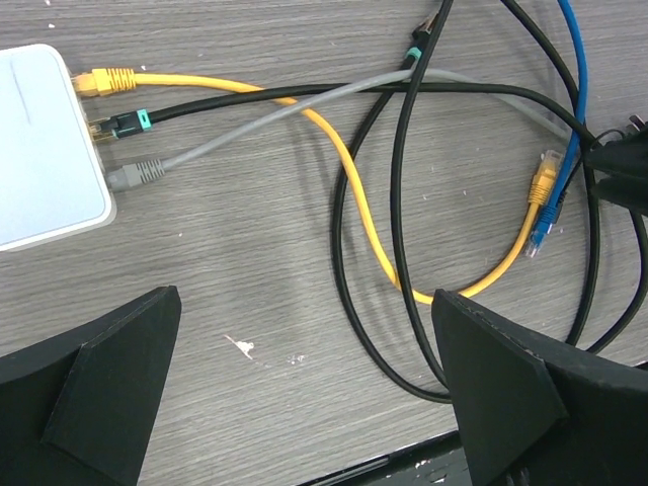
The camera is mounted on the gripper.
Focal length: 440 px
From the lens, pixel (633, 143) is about 0.288 m away.
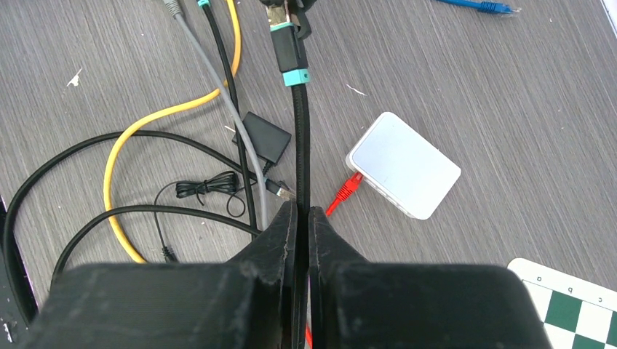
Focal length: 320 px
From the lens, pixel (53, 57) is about 0.321 m away.
